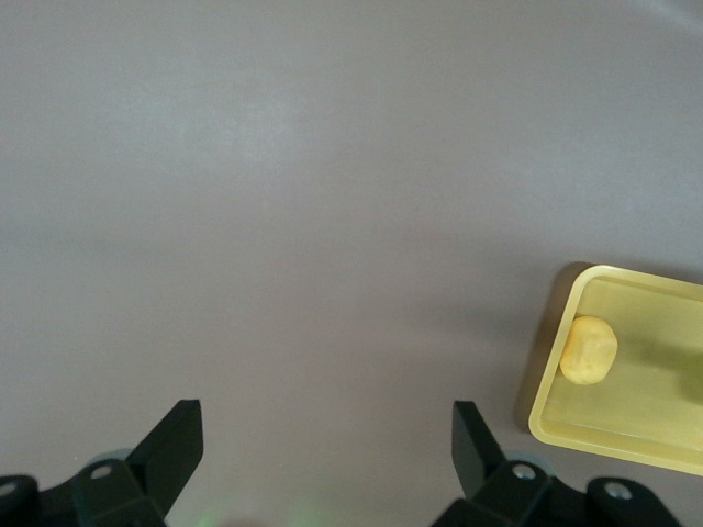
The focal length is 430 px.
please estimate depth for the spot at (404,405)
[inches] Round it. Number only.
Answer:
24
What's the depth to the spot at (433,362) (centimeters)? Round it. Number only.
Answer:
60
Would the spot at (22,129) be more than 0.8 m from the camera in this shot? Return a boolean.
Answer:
False
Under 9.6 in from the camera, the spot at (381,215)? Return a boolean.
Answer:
False
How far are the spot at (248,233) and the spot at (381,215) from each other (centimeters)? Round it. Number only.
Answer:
18
